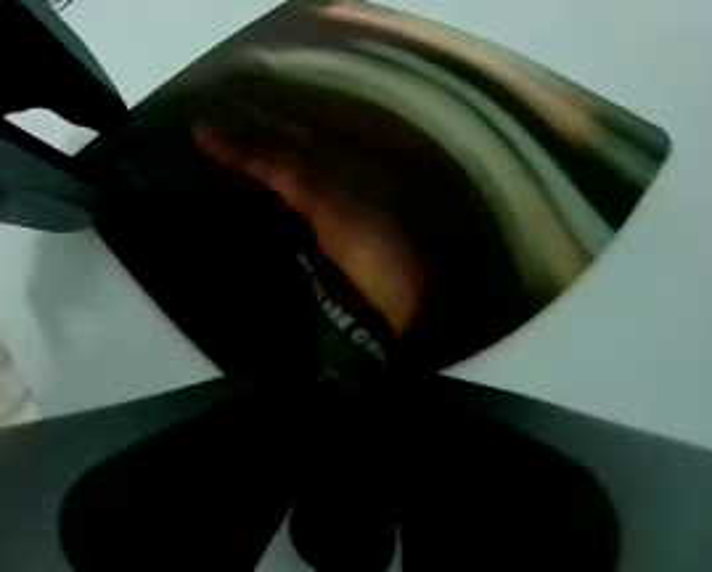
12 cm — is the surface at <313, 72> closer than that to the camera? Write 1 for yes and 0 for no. 0
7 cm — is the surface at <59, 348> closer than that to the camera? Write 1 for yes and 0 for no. 0
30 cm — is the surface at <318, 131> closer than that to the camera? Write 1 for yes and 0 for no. 1
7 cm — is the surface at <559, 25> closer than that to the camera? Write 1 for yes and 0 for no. 0
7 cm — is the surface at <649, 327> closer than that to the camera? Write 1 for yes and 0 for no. 0
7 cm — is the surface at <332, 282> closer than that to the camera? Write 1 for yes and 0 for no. 0
